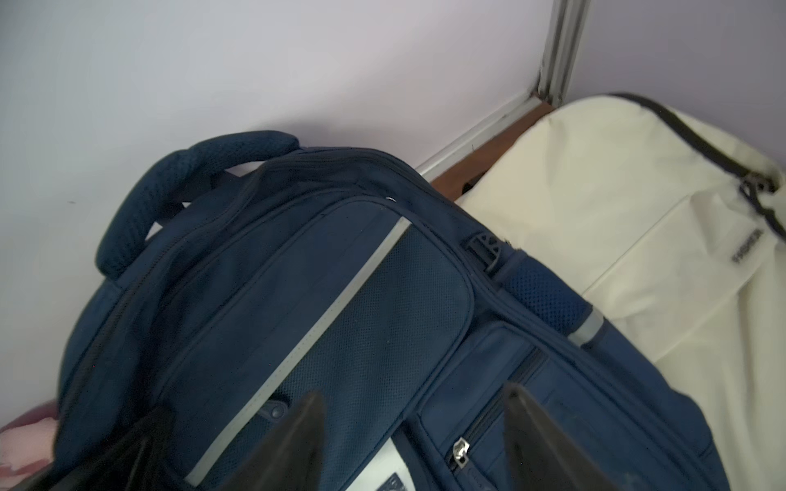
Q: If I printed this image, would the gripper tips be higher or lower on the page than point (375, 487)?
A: Higher
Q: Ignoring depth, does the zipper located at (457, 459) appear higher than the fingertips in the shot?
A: No
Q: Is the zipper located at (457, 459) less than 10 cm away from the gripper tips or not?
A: No
